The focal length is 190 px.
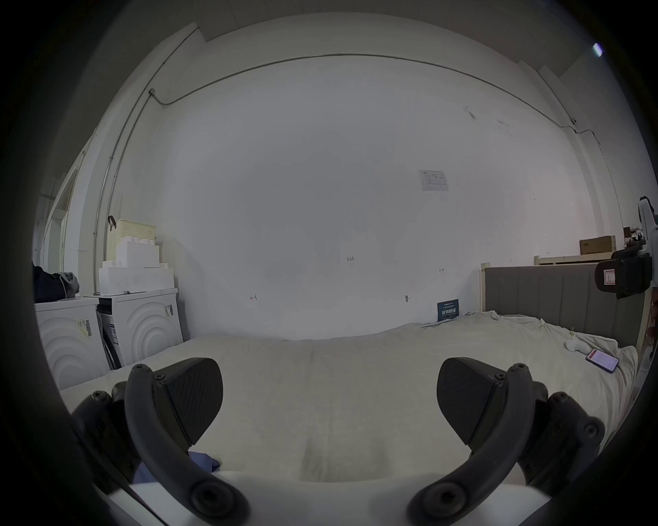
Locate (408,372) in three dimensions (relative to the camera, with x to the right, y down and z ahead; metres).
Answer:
(0.280, 0.388, 0.587)

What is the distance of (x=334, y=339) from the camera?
3.467 ft

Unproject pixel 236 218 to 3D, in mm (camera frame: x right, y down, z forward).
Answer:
(-643, -310, 1231)

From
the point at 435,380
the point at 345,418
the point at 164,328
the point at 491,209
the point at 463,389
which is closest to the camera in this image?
the point at 463,389

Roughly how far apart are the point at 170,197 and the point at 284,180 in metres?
1.090

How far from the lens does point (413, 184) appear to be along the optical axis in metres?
1.194

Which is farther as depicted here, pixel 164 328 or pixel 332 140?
pixel 332 140

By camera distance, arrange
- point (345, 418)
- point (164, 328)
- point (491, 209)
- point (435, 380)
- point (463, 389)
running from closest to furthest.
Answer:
point (463, 389) < point (345, 418) < point (435, 380) < point (164, 328) < point (491, 209)

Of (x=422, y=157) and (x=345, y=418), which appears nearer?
(x=345, y=418)

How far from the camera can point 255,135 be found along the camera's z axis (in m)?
1.252

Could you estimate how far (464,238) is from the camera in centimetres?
116.7

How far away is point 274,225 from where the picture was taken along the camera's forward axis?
1.218 meters

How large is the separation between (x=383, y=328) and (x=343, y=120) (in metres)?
1.533

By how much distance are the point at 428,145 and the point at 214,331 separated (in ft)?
6.992

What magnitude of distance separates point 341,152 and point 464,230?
3.412 feet

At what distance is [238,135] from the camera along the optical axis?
1.259m

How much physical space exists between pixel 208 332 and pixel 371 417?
51.19 inches

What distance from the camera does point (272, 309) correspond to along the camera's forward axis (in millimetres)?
1193

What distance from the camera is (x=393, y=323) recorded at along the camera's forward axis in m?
1.160

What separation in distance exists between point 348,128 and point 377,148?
279 mm

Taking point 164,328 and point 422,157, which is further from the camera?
point 422,157

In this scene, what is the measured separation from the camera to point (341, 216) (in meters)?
1.204

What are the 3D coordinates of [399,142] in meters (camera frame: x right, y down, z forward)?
(0.521, -0.904, 1.204)
